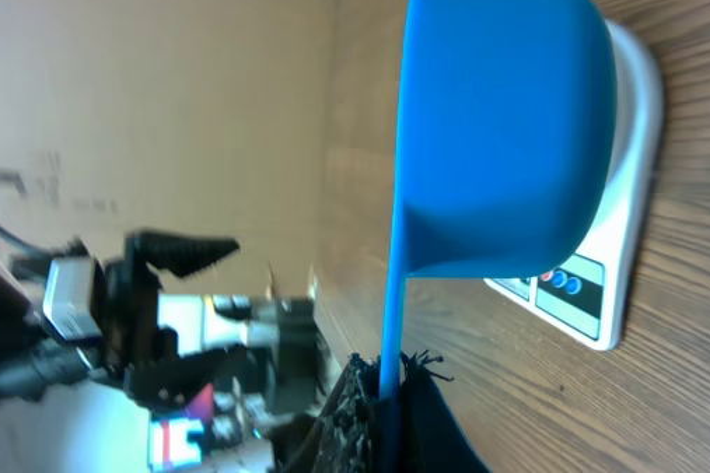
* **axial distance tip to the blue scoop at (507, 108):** 2.8cm
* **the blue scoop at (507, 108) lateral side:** Right
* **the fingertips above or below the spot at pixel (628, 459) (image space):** Above
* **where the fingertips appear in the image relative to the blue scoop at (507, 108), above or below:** Below
